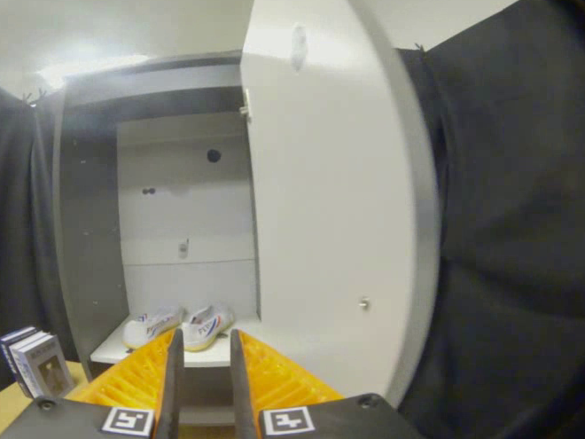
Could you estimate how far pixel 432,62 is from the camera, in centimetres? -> approximately 93.7 centimetres
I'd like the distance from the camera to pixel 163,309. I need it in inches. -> approximately 25.4 inches
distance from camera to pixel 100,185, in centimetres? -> approximately 53.6 centimetres
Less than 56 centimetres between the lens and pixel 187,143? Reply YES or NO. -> NO
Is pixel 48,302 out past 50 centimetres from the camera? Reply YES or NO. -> YES
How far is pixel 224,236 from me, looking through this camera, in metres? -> approximately 0.725 metres
